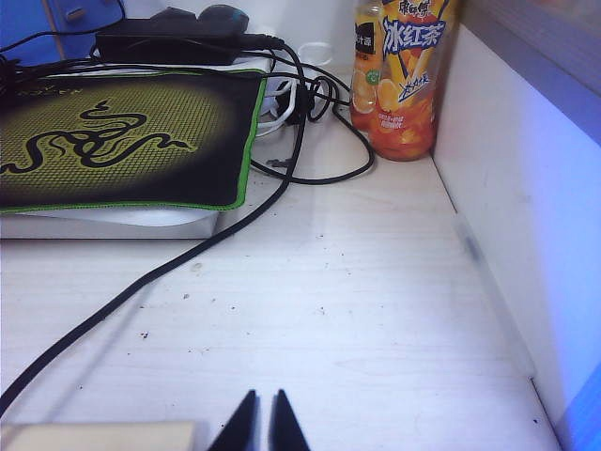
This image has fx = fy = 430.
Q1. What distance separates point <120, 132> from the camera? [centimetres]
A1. 35.2 centimetres

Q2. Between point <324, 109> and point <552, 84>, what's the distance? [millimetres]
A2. 313 millimetres

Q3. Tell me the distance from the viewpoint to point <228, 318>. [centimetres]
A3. 28.1 centimetres

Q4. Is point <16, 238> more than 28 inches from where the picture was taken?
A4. no

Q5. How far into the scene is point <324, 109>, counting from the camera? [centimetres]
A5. 51.6 centimetres

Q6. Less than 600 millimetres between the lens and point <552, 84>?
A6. yes

